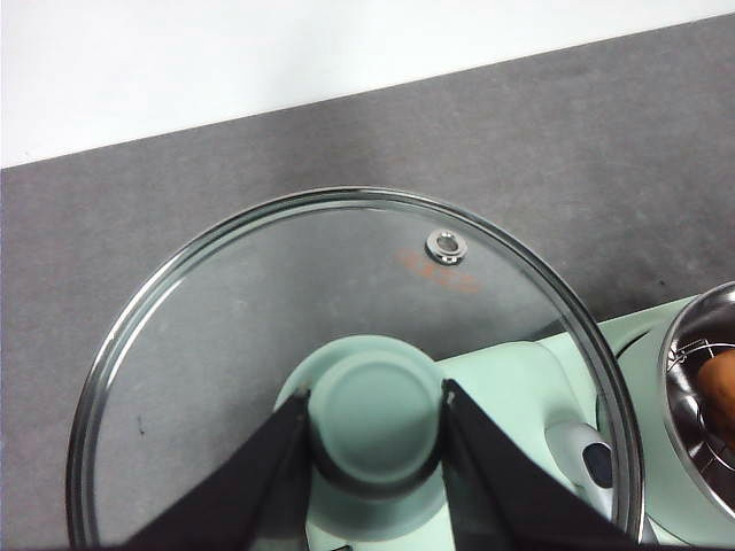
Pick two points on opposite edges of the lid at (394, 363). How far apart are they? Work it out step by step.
True span ≈ 15.0 cm
Endpoints: (92, 368), (613, 360)
Span in the image = √((613 - 92)² + (368 - 360)²) = 521 px
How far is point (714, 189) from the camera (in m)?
0.51
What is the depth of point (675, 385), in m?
0.31
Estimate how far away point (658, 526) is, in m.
0.34
